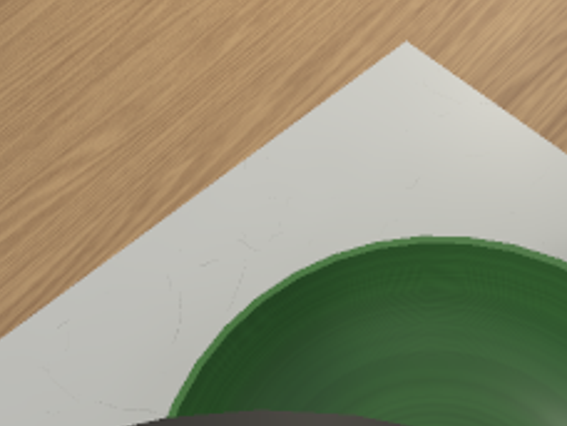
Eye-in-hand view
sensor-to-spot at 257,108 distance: 0.413 m
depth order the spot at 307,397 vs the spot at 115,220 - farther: The spot at 115,220
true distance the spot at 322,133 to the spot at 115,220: 0.113 m
